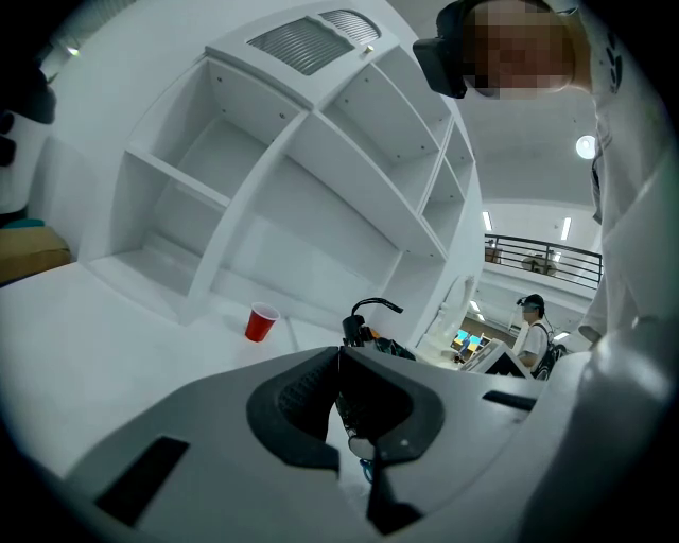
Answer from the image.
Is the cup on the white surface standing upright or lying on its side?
Standing upright
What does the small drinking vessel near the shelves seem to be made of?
Plastic
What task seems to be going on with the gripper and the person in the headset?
Operating or demonstrating a robot gripper
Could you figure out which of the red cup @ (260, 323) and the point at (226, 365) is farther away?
the red cup @ (260, 323)
